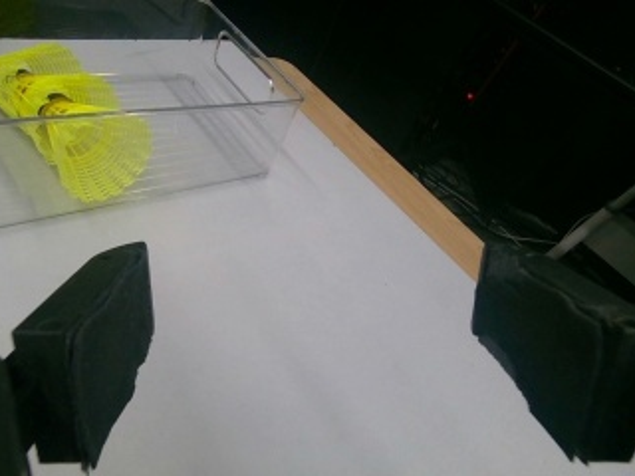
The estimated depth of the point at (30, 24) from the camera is 0.31 meters.
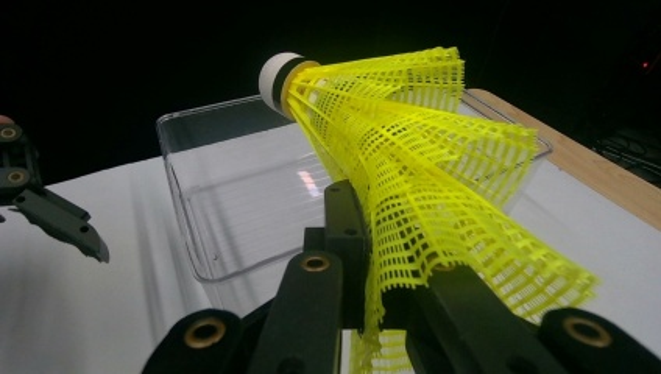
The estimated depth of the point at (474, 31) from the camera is 1.21 meters.
